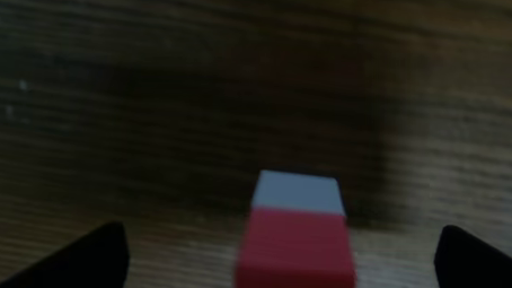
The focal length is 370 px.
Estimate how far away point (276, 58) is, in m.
0.120
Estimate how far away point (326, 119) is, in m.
0.123
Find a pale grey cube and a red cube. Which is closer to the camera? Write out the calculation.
Pale grey cube: pixel (299, 193), depth ≈ 11.0 cm
Red cube: pixel (296, 268), depth ≈ 7.1 cm
Compare the depths: 7.1 < 11.0
Closer: red cube
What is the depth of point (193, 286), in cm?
13.6
